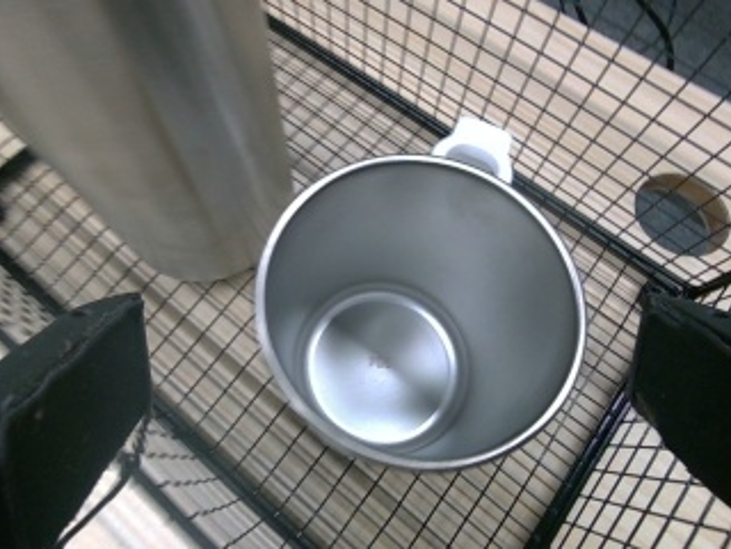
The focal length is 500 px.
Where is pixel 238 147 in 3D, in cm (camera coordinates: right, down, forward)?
(-4.2, -4.2, 16.2)

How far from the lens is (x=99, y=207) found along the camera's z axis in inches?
6.72

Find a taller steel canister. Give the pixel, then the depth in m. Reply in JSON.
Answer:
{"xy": [147, 115], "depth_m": 0.127}

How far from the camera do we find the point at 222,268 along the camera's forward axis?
0.724ft

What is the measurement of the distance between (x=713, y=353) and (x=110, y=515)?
0.229 m

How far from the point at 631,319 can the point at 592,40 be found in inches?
7.10

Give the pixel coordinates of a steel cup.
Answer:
(421, 314)

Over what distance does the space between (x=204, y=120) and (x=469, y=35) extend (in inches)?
8.88

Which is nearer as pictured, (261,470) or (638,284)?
(261,470)

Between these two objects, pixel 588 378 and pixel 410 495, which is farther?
pixel 588 378

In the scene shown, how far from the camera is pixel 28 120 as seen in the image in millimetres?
122

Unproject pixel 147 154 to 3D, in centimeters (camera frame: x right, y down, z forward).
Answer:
(-6.3, -3.5, 14.1)

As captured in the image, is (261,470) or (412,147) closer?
(261,470)

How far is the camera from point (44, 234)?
250mm

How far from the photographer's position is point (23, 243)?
247 millimetres

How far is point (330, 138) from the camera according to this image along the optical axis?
0.279 meters

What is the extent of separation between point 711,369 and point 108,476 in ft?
0.746

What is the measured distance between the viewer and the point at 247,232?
20.4cm

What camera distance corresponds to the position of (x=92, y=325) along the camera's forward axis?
2.74 inches
